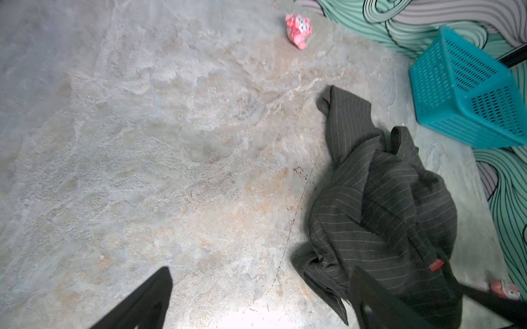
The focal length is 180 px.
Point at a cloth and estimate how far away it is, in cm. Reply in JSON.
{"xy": [383, 217], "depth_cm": 26.8}
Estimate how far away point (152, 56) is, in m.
0.305
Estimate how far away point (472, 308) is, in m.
0.413
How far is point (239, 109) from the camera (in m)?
0.336
